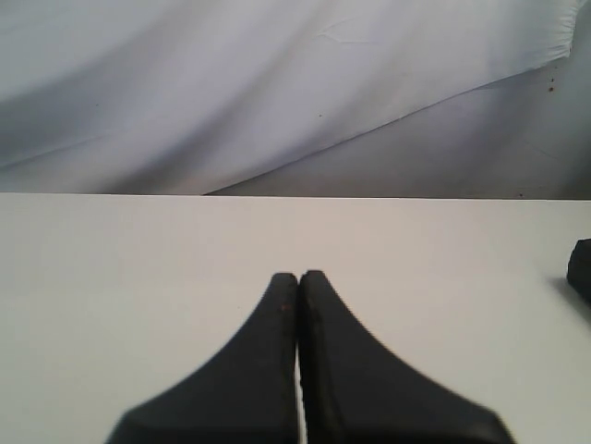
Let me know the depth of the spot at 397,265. Around 54.9 centimetres
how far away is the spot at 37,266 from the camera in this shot Around 50.8 centimetres
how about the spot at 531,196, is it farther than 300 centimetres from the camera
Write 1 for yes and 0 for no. 0
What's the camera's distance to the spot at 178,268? Around 51.8 centimetres
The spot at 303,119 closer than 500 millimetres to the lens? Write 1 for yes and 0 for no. 0
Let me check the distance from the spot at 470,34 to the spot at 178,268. Around 74.5 centimetres
